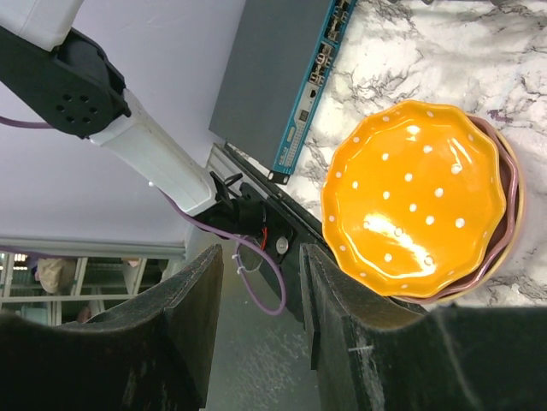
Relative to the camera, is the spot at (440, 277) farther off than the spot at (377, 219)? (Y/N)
N
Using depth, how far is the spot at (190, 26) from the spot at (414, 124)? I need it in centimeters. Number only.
54.0
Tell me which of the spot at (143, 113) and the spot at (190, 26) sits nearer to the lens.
spot at (143, 113)
